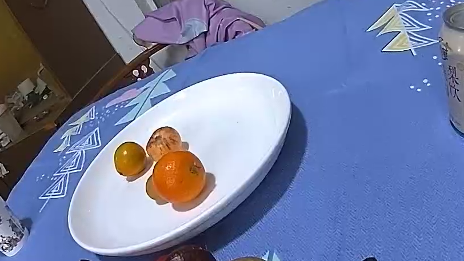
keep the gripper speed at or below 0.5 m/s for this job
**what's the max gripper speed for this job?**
0.5 m/s

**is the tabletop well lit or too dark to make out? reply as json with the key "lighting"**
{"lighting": "well lit"}

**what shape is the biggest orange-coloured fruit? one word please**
round

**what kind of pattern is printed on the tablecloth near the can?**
simple triangular tree shapes

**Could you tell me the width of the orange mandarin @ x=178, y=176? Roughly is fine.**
roughly 5 centimeters

